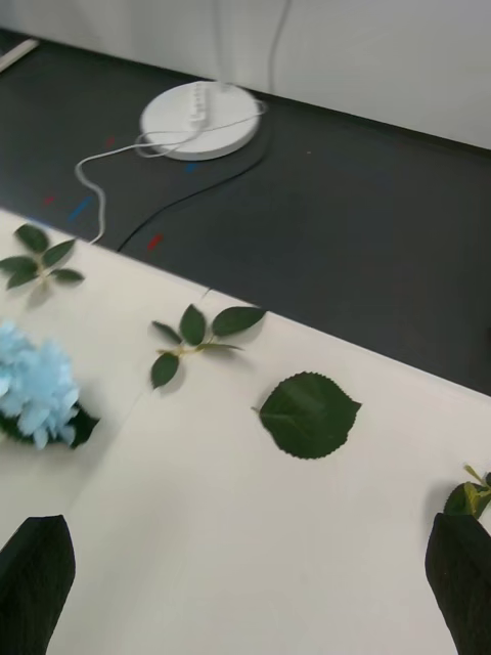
- Estimate how far the spot at x=461, y=165 lies from the spot at x=322, y=432 in the physical scene. A rough figure will do.
- 1.7 m
- the depth at the spot at x=213, y=147? A rough figure will do.
- 1.7 m
- What's the z-distance of the spot at x=146, y=111 from the camera? A rough figure will do.
- 1.9 m
- Estimate the true distance between the spot at x=29, y=33 and the spot at x=174, y=122. A rough figure will do.
- 1.4 m
- For the spot at x=318, y=9 and the spot at x=29, y=33, which is farther from the camera?
- the spot at x=29, y=33
- Could you estimate how far the spot at x=174, y=122 is from the camera? A rough figure will do.
- 1.8 m
- Let me know the depth of the spot at x=322, y=432. A rough figure will do.
- 0.4 m
